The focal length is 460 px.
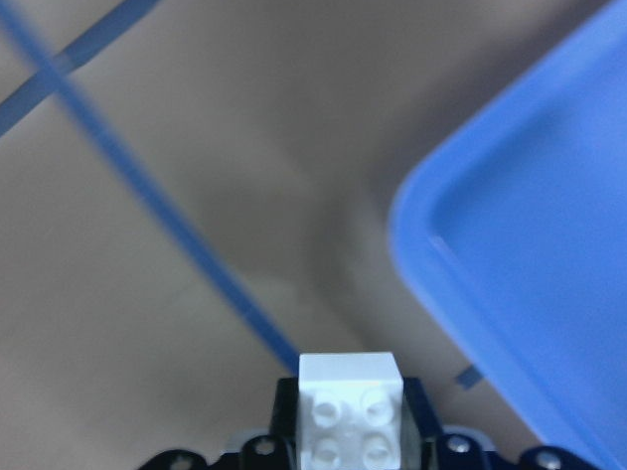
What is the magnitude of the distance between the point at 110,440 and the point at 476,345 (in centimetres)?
18.9

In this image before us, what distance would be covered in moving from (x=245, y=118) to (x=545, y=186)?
14.9 centimetres

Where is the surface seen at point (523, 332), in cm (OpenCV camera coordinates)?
(10.8, 5.0, 23.6)

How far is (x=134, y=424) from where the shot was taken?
233 mm

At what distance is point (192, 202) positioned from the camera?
0.22m

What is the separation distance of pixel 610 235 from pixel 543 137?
64 millimetres

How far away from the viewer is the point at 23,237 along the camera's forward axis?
21.6 cm

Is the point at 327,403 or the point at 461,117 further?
the point at 461,117

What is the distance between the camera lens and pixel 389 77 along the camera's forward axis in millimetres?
215

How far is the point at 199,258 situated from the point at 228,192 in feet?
0.12

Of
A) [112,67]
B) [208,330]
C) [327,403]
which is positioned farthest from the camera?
[208,330]

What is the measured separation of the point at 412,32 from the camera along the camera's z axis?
8.36 inches

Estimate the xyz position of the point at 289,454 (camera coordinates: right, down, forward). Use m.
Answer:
(-0.006, 0.054, 0.112)

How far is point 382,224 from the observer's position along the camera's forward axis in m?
0.22

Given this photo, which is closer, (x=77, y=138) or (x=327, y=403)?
(x=327, y=403)

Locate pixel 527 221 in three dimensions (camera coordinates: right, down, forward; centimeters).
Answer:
(10.6, -0.7, 22.7)

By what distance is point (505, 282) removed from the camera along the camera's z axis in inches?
9.09

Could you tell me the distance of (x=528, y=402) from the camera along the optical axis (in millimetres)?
226

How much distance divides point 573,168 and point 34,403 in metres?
0.29

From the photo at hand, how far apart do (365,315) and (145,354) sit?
0.363ft

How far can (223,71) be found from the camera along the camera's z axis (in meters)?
0.21

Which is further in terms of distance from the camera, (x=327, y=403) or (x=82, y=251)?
(x=82, y=251)

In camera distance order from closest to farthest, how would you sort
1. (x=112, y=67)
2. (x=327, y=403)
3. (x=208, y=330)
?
(x=327, y=403)
(x=112, y=67)
(x=208, y=330)
